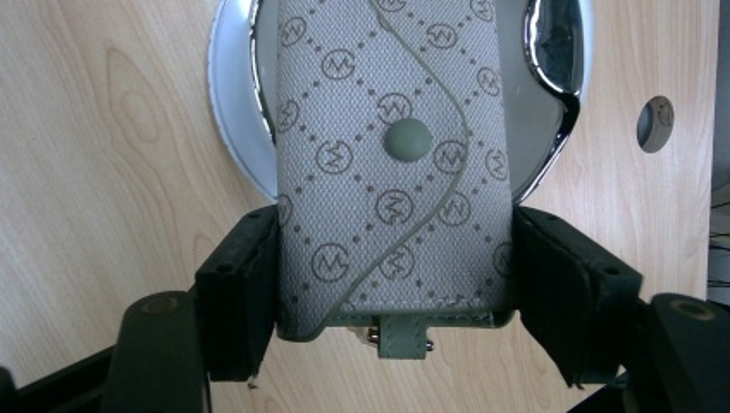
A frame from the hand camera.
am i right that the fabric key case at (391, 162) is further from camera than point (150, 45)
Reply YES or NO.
NO

